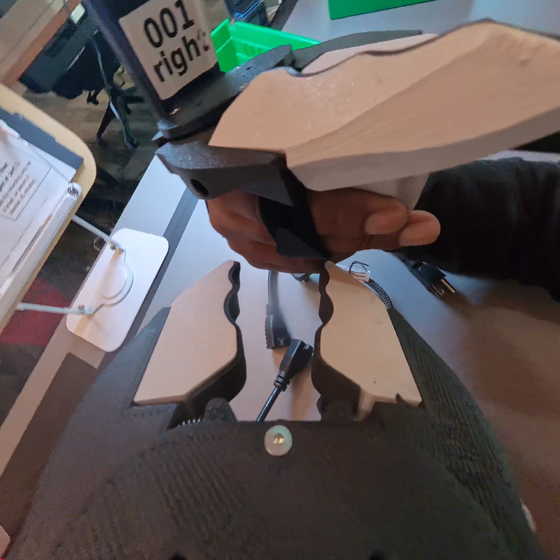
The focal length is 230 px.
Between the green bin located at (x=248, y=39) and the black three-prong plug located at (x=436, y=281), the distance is 22.3 in.
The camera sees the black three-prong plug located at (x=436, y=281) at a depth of 11.1 in.
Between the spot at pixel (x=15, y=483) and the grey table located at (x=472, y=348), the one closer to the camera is the grey table located at (x=472, y=348).
